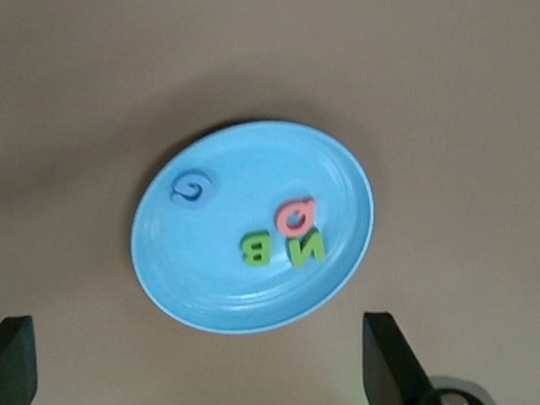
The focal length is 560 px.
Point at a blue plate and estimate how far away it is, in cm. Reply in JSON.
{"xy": [253, 226], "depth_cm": 46.5}
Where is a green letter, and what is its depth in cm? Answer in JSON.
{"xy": [305, 247], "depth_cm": 47.6}
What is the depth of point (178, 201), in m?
0.434
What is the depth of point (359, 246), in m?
0.471
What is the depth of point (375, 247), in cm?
50.6
